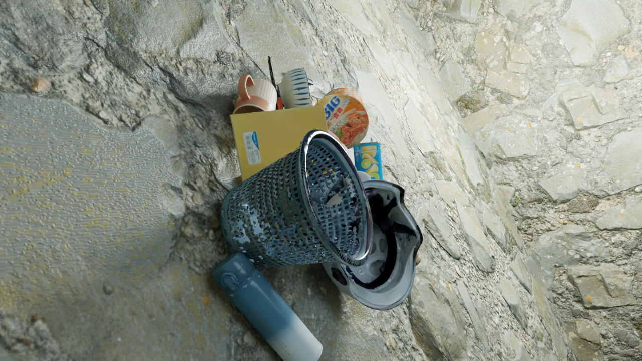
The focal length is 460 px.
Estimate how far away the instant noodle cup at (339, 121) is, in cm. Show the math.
Opposite edges: (332, 89), (359, 143)
Real size ≈ 15.5 cm
Apparent size = √((359 - 332)² + (143 - 89)²) = 60 px
Distance from the camera = focal length × real size / apparent size = 460 × 15.5 / 60 = 118.8 cm
